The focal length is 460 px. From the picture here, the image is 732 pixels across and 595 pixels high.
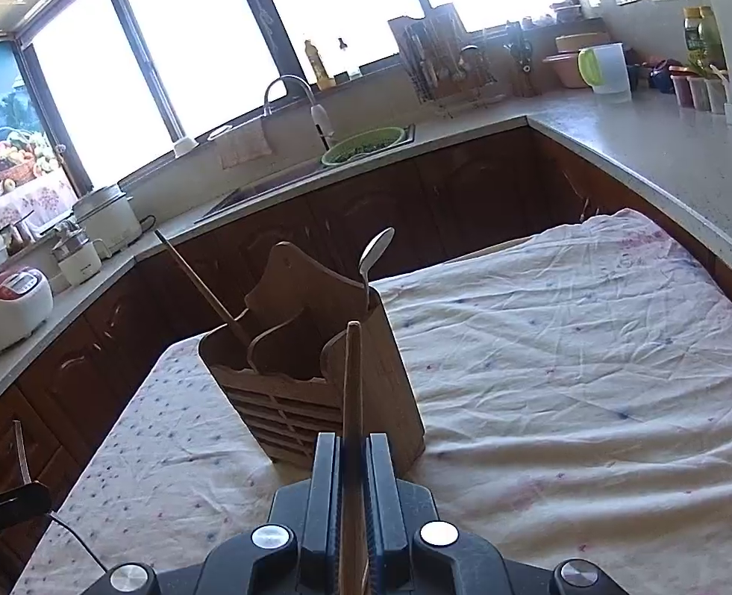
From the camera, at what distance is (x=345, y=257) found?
1477mm

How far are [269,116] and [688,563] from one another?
1940 millimetres

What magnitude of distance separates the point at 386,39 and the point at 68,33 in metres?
1.709

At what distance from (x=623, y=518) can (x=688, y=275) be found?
30.5 cm

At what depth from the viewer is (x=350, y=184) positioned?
1361 mm

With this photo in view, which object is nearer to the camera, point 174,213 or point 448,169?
point 448,169

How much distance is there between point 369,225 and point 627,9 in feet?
4.045

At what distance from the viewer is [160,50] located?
187.2 cm

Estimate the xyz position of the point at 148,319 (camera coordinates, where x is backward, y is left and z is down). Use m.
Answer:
(-1.556, 0.795, 0.071)

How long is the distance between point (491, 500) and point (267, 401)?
0.593 feet

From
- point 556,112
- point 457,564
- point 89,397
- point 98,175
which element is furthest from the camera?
point 98,175

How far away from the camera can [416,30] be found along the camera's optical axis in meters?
1.426

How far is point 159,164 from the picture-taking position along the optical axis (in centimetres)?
203.8

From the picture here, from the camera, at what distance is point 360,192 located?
137.1 centimetres

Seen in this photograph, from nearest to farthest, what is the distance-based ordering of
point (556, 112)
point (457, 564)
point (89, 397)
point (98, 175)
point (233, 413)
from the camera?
1. point (457, 564)
2. point (233, 413)
3. point (556, 112)
4. point (89, 397)
5. point (98, 175)

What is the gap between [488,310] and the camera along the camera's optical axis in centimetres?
50.1

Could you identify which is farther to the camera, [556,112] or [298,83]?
[298,83]

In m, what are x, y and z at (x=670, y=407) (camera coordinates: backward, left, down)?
(-0.288, -0.234, 0.079)

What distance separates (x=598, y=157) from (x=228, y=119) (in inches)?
70.78

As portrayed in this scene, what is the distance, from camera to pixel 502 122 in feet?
3.989

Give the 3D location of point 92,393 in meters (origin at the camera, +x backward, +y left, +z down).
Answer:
(-1.206, 0.837, 0.284)

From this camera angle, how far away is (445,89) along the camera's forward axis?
4.988ft

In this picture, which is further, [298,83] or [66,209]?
[66,209]
